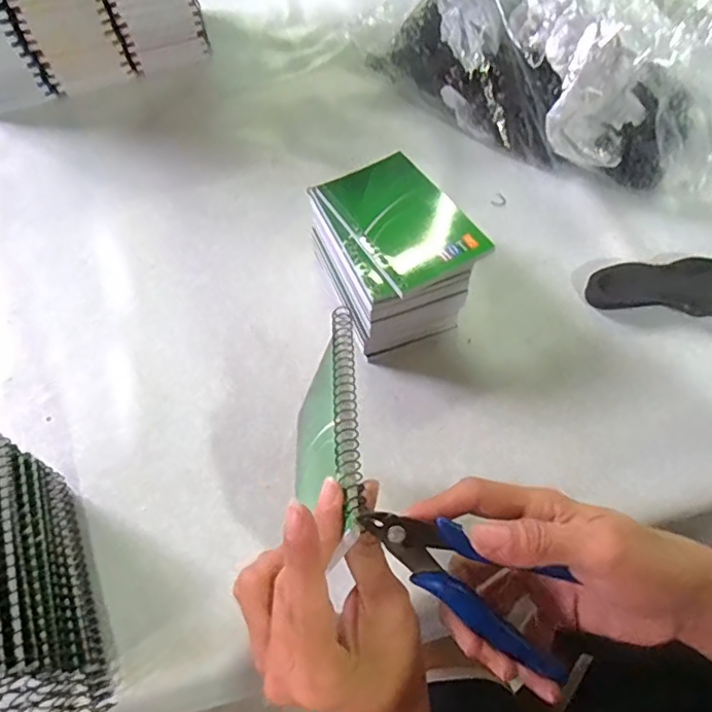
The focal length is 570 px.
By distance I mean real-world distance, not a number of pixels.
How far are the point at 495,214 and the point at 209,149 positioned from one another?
1.011ft

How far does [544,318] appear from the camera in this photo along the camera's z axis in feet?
1.53

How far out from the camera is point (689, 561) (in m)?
0.25

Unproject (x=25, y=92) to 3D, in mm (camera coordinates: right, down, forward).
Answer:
(-366, -292, 650)

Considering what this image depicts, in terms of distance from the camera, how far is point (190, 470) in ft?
1.35

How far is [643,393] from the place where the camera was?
0.42m

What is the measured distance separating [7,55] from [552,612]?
72.4 cm

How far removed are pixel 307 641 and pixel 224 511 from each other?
19.3 cm

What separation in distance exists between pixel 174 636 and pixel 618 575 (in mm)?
262

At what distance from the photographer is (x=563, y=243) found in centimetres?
51.1

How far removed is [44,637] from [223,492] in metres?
0.14

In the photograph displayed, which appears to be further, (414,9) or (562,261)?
(414,9)

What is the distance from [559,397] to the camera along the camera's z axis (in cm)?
42.5

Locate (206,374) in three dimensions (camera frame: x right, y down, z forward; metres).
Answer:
(-0.119, 0.015, 0.459)

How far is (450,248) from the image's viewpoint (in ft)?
1.36

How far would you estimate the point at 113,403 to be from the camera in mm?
445

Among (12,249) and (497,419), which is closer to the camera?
(497,419)

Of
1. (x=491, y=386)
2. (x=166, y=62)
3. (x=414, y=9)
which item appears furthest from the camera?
(x=166, y=62)

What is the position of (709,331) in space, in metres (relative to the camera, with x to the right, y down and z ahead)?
(0.284, -0.019, 0.452)

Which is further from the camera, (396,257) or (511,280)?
(511,280)

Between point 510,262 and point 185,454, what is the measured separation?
1.038 ft

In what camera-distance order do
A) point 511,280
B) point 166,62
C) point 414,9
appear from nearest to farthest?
point 511,280 → point 414,9 → point 166,62

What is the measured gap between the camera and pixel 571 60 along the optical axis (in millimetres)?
466
